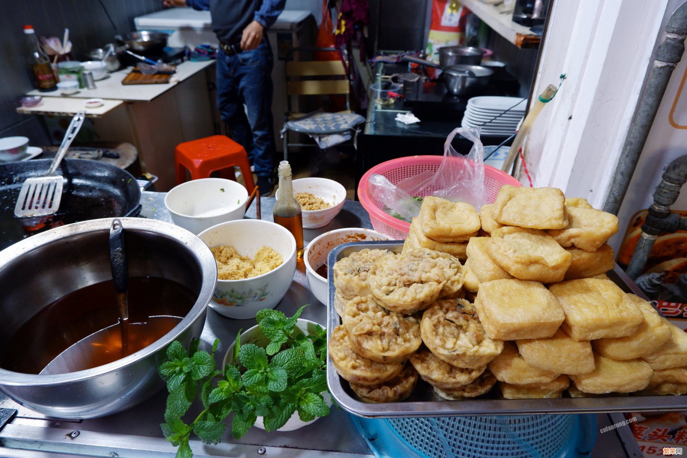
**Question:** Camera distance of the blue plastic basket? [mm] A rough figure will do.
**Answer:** About 530 millimetres.

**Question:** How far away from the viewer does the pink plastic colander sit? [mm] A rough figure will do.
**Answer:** About 985 millimetres.

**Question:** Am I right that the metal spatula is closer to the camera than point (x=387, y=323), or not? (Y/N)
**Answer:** N.

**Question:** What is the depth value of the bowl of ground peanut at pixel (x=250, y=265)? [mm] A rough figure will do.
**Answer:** About 769 millimetres.

